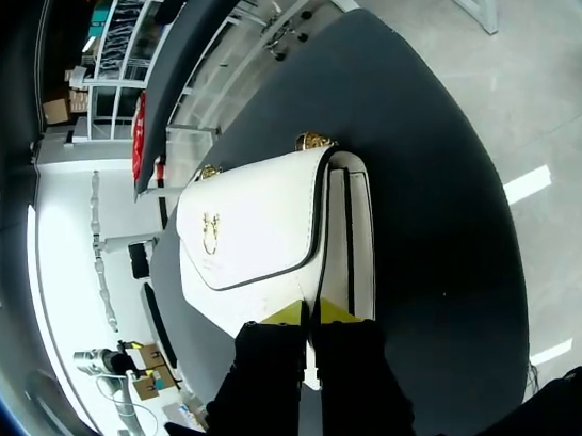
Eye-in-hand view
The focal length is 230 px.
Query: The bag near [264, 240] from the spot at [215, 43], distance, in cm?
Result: 312.8 cm
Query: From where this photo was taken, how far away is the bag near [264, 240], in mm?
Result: 120 mm
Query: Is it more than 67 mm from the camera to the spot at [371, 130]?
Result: yes
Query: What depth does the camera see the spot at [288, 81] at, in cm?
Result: 17.9 cm
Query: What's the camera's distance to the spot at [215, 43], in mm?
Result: 2101 mm
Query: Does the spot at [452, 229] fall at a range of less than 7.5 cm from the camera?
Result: no
